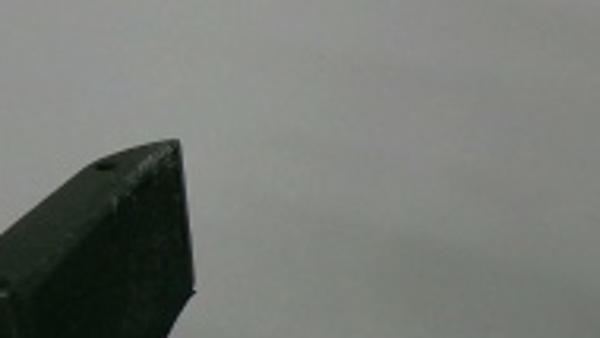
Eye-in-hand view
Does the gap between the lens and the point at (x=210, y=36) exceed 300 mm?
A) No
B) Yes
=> A
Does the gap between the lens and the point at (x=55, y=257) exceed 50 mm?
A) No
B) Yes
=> B
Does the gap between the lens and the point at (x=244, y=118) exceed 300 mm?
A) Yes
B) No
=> B
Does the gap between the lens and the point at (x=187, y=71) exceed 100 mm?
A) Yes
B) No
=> A
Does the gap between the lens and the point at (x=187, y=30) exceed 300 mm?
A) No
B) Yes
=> A
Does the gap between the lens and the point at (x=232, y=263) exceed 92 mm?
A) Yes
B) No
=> A
